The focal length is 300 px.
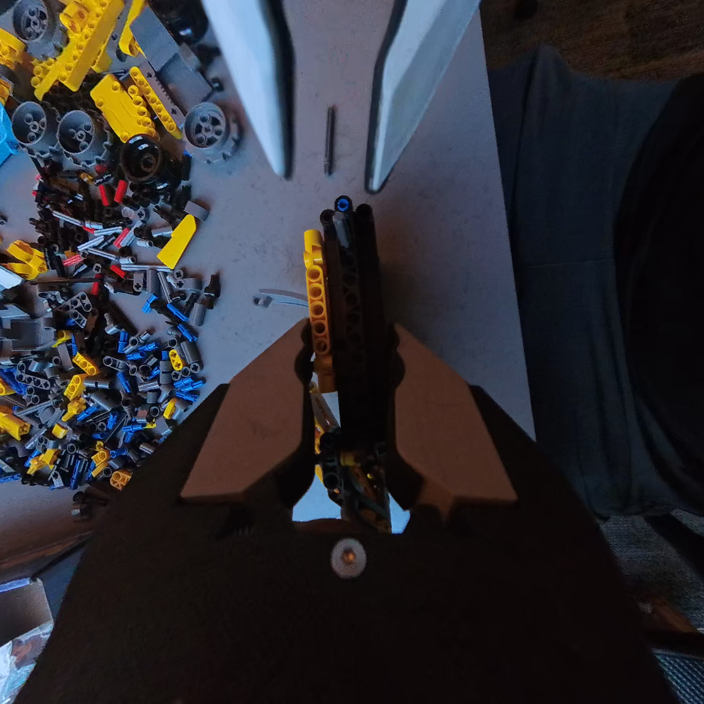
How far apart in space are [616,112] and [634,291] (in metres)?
0.159

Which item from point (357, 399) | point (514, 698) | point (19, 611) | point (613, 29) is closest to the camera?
point (514, 698)

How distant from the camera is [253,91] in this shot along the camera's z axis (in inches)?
2.82

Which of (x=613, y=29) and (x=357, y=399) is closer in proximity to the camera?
(x=357, y=399)

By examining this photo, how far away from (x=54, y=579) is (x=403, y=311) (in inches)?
9.97

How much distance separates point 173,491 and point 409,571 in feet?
0.167

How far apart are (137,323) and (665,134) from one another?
1.456ft

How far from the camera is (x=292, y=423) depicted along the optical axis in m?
0.080

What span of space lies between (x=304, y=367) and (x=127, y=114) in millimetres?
244

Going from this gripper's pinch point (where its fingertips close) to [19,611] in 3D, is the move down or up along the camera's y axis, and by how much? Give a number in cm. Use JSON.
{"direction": "down", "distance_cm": 21.9}

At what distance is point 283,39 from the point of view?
0.215 ft

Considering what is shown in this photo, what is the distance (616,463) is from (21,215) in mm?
530

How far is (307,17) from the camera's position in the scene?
19.7cm

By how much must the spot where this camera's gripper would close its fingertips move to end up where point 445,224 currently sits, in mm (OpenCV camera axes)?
(60, -66, 36)

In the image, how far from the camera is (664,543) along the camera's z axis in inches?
30.59

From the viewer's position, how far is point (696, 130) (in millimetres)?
224

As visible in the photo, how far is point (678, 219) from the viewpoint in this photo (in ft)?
0.698

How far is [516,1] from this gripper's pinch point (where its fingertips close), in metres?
1.201

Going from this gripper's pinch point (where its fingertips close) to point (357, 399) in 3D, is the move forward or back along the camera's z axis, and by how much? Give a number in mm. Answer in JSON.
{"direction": "back", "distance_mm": 27}

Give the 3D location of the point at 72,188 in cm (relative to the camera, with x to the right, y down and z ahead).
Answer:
(-20.5, -12.0, 21.6)

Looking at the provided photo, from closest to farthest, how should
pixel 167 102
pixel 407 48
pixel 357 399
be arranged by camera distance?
pixel 407 48 → pixel 357 399 → pixel 167 102

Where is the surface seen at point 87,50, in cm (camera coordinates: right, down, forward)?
(-18.3, -20.9, 20.5)

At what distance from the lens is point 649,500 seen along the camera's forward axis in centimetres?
26.3

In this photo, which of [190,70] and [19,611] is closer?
[190,70]

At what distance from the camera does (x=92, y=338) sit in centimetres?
21.9

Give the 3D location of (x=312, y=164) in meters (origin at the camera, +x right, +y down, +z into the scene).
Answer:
(-0.027, -0.127, 0.199)

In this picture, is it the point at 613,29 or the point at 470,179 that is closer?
the point at 470,179
